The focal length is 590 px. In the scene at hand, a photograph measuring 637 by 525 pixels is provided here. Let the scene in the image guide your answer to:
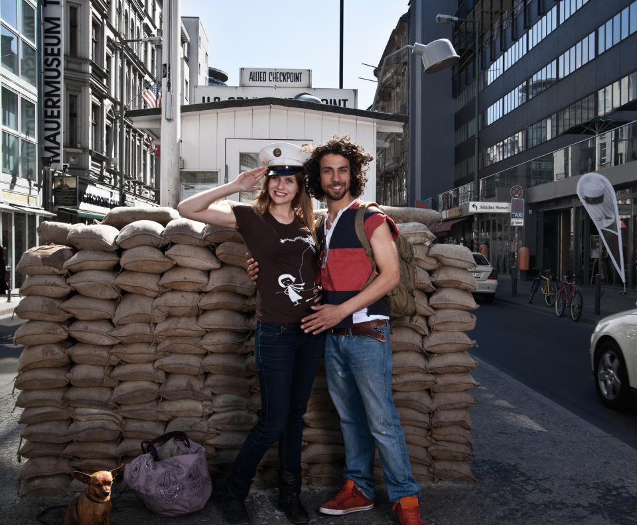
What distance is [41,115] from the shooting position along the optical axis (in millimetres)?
23281

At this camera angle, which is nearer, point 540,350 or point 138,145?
point 540,350

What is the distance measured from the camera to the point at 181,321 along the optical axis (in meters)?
3.79

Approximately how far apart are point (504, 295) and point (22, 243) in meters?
17.4

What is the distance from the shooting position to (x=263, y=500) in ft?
11.6

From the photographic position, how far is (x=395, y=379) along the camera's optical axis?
3.80 m

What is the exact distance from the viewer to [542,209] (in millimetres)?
27922

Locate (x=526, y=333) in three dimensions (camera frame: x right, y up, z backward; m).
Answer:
(4.13, -1.42, -11.74)

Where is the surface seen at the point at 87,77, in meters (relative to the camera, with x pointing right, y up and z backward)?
(-11.58, 9.31, -29.70)

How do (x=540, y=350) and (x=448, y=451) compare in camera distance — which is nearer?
(x=448, y=451)

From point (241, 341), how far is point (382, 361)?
1.01 meters

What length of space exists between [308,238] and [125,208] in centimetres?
165

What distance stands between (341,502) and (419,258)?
161 centimetres

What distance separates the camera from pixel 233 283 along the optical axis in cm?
381

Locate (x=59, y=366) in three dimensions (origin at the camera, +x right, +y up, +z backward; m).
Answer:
(-1.62, -0.66, -3.71)

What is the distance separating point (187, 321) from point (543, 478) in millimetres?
2599

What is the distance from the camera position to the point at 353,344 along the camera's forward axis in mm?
3205

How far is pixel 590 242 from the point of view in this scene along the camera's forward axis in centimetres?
2330

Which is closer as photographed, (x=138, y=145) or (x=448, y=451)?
(x=448, y=451)

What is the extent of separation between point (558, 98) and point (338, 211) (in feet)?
100

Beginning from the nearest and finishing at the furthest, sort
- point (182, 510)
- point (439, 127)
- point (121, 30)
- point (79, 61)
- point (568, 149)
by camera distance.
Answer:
point (182, 510), point (568, 149), point (79, 61), point (121, 30), point (439, 127)

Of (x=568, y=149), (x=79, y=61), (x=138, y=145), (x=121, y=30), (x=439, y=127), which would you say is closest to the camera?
(x=568, y=149)

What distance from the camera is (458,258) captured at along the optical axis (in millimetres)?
3947
